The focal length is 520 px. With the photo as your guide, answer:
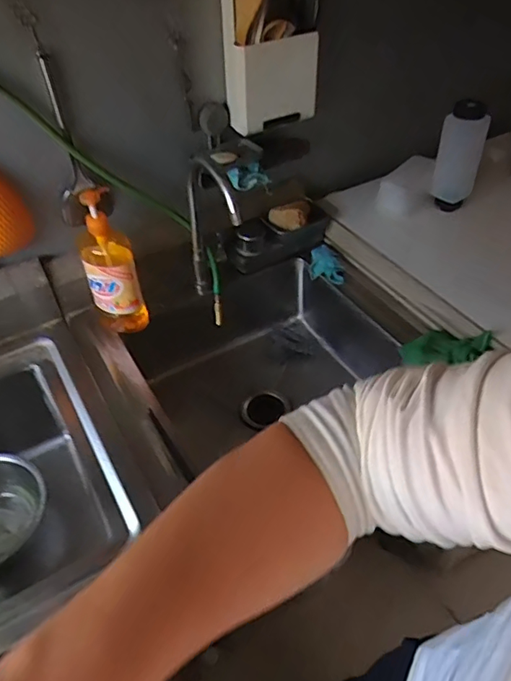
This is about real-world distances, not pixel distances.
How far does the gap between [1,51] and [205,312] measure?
59.1cm

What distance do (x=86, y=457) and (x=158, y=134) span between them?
59.8cm

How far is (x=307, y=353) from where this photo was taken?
48.78 inches

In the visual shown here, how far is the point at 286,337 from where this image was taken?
1243 mm

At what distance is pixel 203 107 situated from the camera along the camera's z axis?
97.6 cm

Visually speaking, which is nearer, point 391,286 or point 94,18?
point 94,18

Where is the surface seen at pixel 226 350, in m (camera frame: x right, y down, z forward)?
(-0.068, 0.024, 1.205)

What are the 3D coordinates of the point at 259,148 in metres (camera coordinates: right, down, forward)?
(0.008, -0.378, 1.021)

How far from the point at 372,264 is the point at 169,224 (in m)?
0.43

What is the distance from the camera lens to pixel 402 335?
1025mm

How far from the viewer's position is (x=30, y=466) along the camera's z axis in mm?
1001

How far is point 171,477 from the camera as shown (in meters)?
0.80

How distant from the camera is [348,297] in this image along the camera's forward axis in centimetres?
110.7

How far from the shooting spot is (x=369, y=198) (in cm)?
117.7

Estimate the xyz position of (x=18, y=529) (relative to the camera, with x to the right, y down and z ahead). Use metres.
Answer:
(-0.447, 0.356, 0.977)

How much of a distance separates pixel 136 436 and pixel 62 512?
0.34 m

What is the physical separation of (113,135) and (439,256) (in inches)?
34.45

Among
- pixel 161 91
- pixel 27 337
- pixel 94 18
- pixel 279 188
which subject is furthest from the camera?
pixel 279 188

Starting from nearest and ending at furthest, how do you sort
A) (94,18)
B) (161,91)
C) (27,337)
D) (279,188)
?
(94,18) → (161,91) → (27,337) → (279,188)

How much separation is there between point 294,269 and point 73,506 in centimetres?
70.1

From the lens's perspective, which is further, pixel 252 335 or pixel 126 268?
pixel 252 335

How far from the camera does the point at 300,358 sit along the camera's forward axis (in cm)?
123.6
